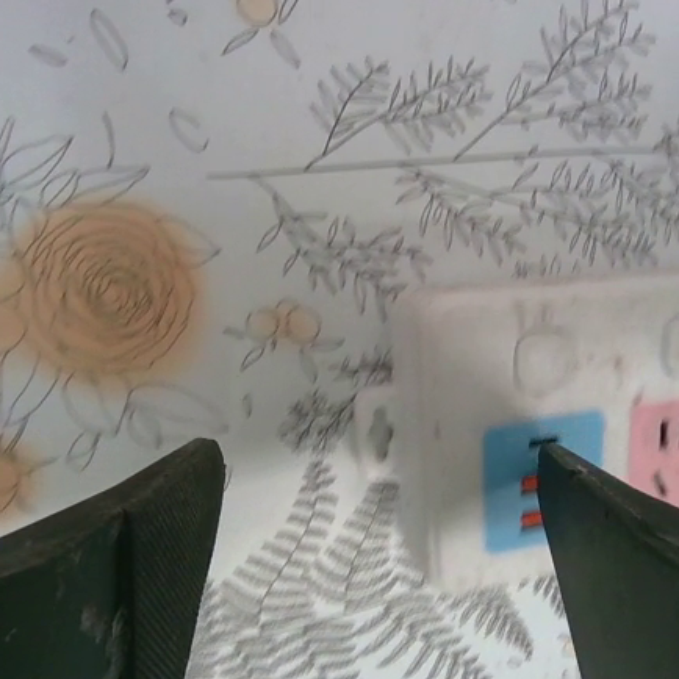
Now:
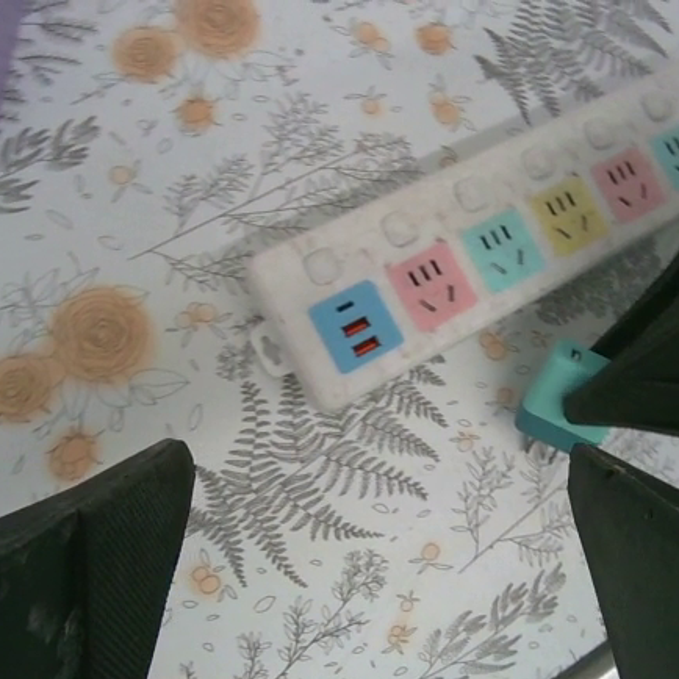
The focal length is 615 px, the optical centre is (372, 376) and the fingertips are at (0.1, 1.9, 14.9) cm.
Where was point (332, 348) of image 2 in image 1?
[492, 504]
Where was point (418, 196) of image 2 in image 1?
out of view
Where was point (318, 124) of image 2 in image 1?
[624, 70]
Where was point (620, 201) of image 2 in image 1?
out of view
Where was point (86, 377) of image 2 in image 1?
[55, 360]
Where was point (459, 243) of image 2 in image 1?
out of view
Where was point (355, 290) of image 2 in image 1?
[572, 421]
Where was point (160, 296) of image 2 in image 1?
[237, 266]
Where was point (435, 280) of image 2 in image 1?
out of view
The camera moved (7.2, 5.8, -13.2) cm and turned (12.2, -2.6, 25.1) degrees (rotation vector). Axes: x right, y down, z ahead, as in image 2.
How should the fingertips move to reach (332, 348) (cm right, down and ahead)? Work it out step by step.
Match in image 1: (492, 504)
Lens distortion: small
Corrected for the turn = (492, 504) rotated by (-12.2, 2.6, -25.1) degrees = (604, 571)
Disparity in x = 604 - 332 = 272 px
Pixels from centre = 604 - 372 = 232 px
Depth = (focal length * move right - pixels from centre * move ahead) / disparity = (615 * 7.2 - 232 * (-13.2)) / 272 = (4428 - (-3062.4)) / 272 = 7490.4 / 272 = 27.5 cm
Right of the camera = (x - centre x) * depth / focal length = (332 - 372) * 27.5 / 615 = -1.8 cm
Down from the camera = (y - centre y) * depth / focal length = (348 - 376) * 27.5 / 615 = -1.3 cm
Offset = (right, down, depth) - fingertips = (-1.8, -1.3, 27.5) - (0.1, 1.9, 14.9) = (-1.9, -3.2, 12.6) cm
Between the fingers? no
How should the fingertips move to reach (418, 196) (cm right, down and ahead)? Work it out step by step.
Match in image 1: out of view, so can't triangulate
Estimated depth: about 29.3 cm
Right of the camera = (x - centre x) * depth / focal length = (418 - 372) * 29.3 / 615 = 2.2 cm
Down from the camera = (y - centre y) * depth / focal length = (196 - 376) * 29.3 / 615 = -8.6 cm
Offset = (right, down, depth) - fingertips = (2.2, -8.6, 29.3) - (0.1, 1.9, 14.9) = (2.1, -10.5, 14.4) cm
Between the fingers? no
